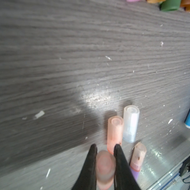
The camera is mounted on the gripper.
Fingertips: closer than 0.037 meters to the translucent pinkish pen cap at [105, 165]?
Yes.

